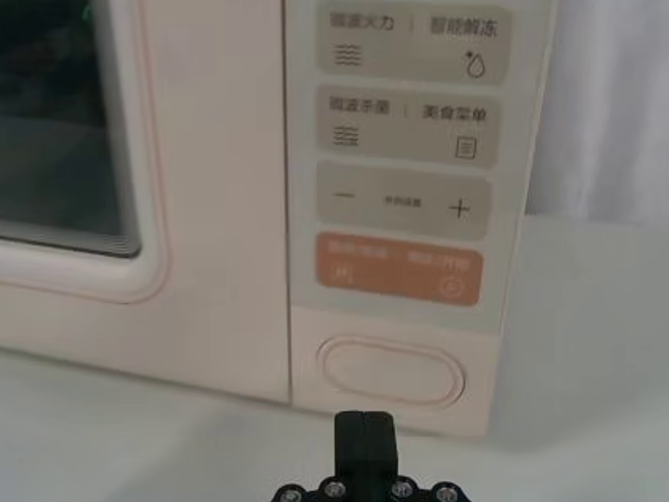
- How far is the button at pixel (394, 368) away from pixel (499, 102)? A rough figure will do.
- Around 11 cm, point to point.
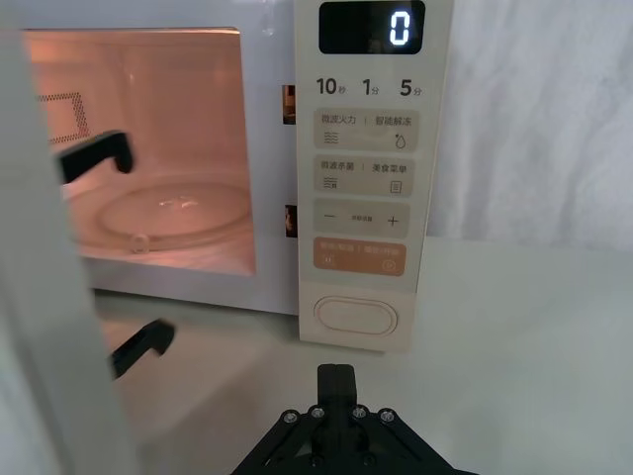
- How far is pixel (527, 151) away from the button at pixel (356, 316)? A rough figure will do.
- Around 38 cm, point to point.
